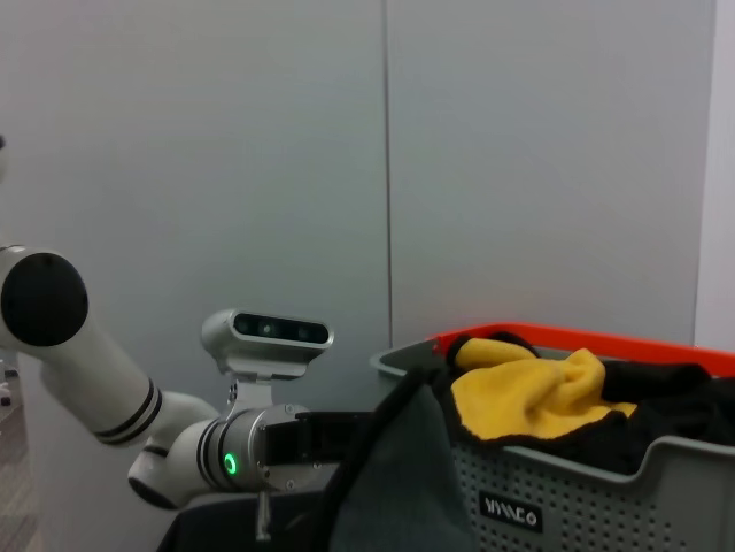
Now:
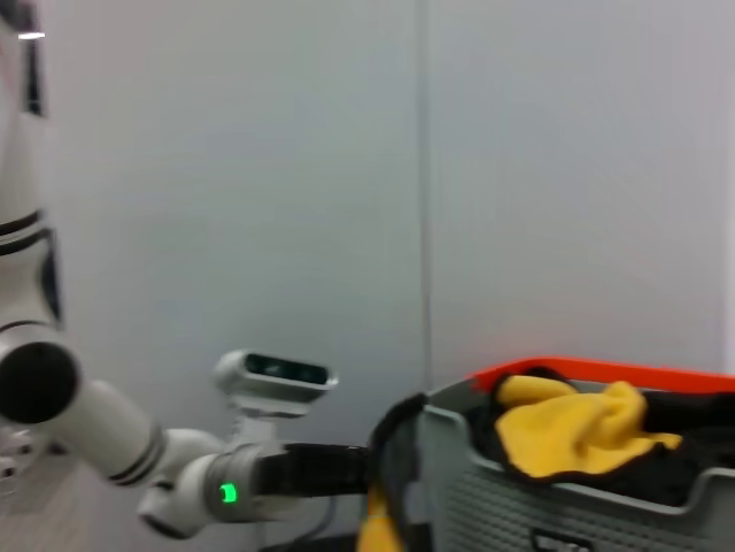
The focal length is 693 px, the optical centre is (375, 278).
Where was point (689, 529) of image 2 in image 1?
[638, 498]
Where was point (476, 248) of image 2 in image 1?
[443, 207]
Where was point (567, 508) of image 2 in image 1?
[515, 473]
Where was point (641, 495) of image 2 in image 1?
[591, 461]
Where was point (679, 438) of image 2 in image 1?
[635, 407]
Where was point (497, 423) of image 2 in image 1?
[452, 385]
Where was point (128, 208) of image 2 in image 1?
[76, 146]
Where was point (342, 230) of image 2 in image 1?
[305, 181]
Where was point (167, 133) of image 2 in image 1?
[119, 68]
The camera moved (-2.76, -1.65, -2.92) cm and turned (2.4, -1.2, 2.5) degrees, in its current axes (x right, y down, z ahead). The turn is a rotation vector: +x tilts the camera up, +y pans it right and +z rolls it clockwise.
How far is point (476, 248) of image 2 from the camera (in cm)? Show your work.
Same point in image 1: (443, 207)
Lens distortion: small
Corrected for the turn = (443, 207) rotated by (-2.4, 1.2, -2.5) degrees = (455, 233)
Parallax in x = 455 - 476 = -21 px
Pixels from centre = 455 - 375 = 80 px
Depth = (focal length × move right - pixels from centre × move ahead) / parallax = (693 × (-2.76) - 80 × (-2.92)) / (-21) = (-1912.68 - (-233.6)) / (-21) = -1679.08 / (-21) = 80.0 cm
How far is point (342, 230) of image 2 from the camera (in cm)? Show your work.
Same point in image 1: (305, 181)
Lens distortion: small
Corrected for the turn = (305, 181) rotated by (-2.4, 1.2, -2.5) degrees = (316, 213)
Parallax in x = 316 - 342 = -26 px
Pixels from centre = 316 - 375 = -59 px
Depth = (focal length × move right - pixels from centre × move ahead) / parallax = (693 × (-2.76) - (-59) × (-2.92)) / (-26) = (-1912.68 - 172.28) / (-26) = -2084.96 / (-26) = 80.2 cm
